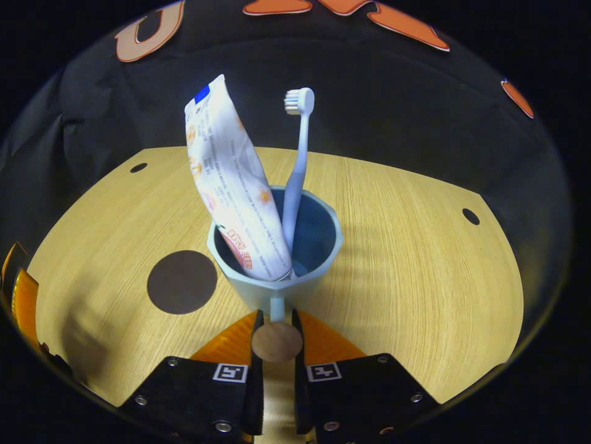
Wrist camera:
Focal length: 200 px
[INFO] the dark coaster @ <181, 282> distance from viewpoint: 18.4 cm
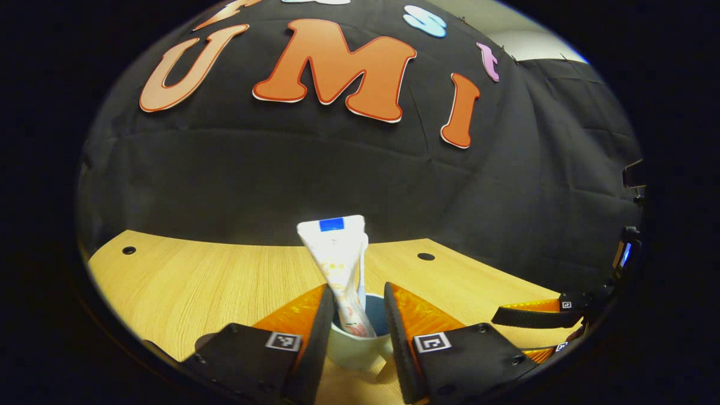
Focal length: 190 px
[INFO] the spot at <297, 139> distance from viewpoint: 38.9 cm
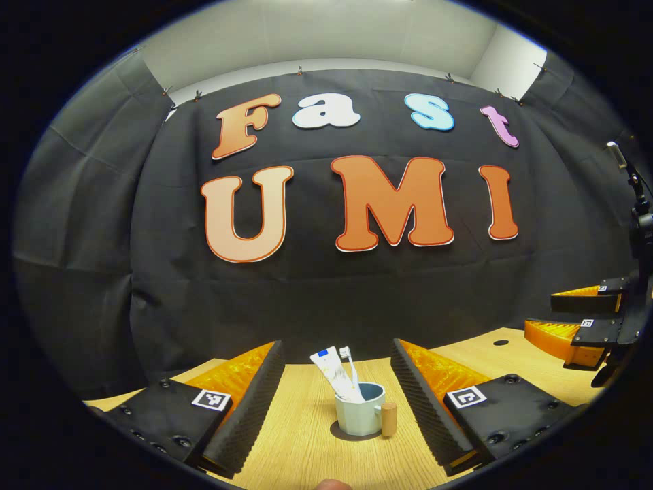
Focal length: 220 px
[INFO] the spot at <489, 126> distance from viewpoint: 64.3 cm
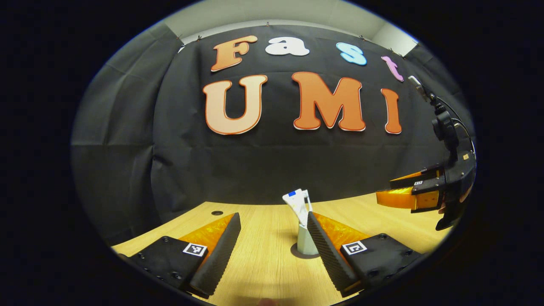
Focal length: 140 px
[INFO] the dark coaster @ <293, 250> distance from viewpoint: 28.1 cm
